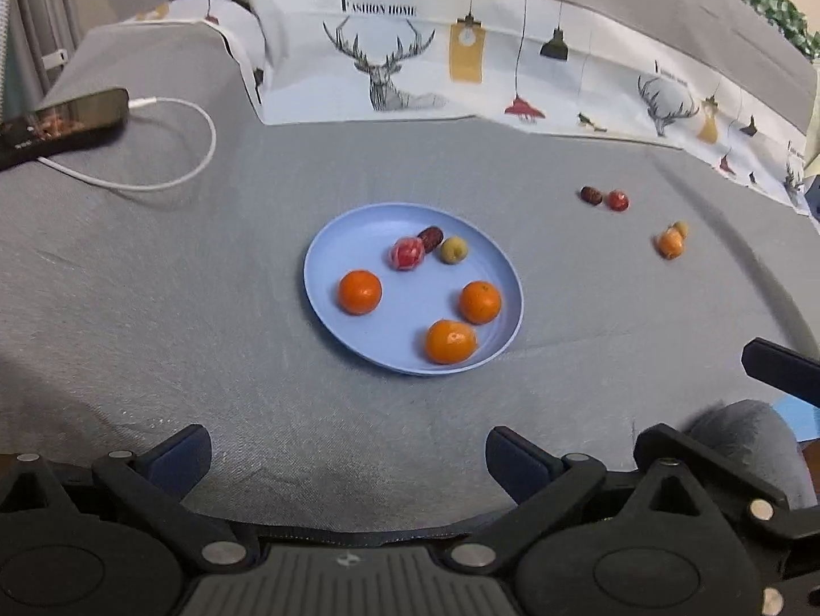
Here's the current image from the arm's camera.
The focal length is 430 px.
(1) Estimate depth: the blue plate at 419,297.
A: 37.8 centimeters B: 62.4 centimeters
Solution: A
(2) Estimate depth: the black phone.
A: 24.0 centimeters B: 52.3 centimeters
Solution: A
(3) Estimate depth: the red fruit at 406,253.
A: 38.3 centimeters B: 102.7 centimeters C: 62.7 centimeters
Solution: A
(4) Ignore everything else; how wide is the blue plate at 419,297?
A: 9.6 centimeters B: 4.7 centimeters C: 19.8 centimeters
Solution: C
